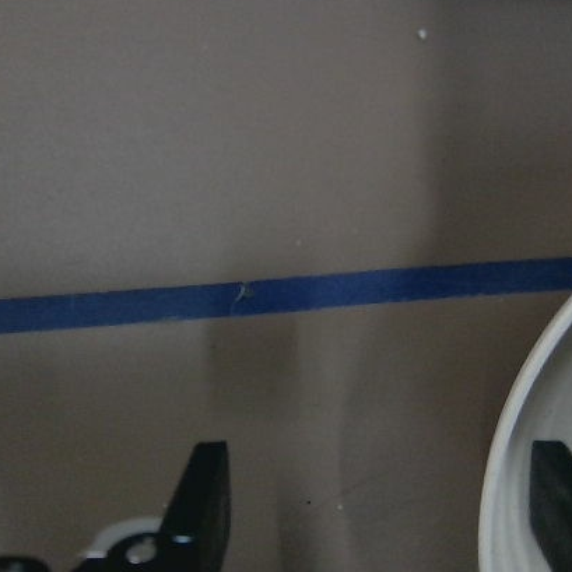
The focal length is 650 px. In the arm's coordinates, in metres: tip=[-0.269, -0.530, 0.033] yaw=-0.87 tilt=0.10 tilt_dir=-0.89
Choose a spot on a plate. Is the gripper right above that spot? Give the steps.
Plate: pixel (571, 383)
Spot straight below the gripper: (357, 420)
Offset right in the picture ≈ 0.061 m
Offset up in the picture ≈ 0.012 m
Picture right, in the arm's axes = (cos(yaw), sin(yaw)) = (cos(-0.87), sin(-0.87)) = (0.645, -0.764)
Picture up, in the arm's axes = (-sin(yaw), cos(yaw)) = (0.764, 0.645)
Move = offset right × picture right + offset up × picture up = 0.061 × (0.645, -0.764) + 0.012 × (0.764, 0.645) = (0.049, -0.039) m
Goal = tip + move = (-0.269, -0.530) + (0.049, -0.039) = (-0.220, -0.569) m
Length of the move = √(0.049² + (-0.039)²) = 0.063 m
Lined up (within 0.02 m)? 0.063 ≥ 0.02, so no
